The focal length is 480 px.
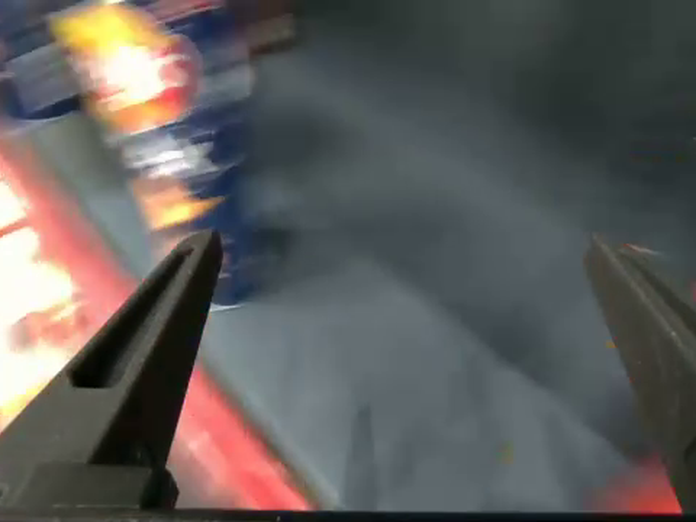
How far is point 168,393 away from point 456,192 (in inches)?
14.82

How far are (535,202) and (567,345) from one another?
13.6cm

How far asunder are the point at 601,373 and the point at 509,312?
0.073 meters

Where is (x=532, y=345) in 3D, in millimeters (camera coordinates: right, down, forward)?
(131, 60, 328)

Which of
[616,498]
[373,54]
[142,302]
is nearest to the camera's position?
[142,302]

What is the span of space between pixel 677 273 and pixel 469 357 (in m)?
0.180

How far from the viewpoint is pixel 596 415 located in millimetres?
296

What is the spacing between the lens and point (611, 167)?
35.3 centimetres

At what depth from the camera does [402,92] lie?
0.451m

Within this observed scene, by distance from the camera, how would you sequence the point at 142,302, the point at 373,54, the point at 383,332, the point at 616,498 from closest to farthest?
the point at 142,302 → the point at 616,498 → the point at 383,332 → the point at 373,54

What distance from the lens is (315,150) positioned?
1.501ft

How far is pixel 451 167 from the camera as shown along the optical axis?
446 millimetres

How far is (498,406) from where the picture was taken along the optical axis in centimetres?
29.6

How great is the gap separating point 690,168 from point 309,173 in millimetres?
299

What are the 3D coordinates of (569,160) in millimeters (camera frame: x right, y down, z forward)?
(178, -81, 372)

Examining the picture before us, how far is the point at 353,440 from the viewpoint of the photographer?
27.6cm

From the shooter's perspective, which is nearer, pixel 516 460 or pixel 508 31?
pixel 516 460

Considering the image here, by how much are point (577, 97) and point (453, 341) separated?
0.681 ft

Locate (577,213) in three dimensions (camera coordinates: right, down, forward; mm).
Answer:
(192, -39, 385)

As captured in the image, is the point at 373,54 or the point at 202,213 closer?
the point at 202,213

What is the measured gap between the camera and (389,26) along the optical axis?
427mm

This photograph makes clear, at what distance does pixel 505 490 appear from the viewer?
0.261 m
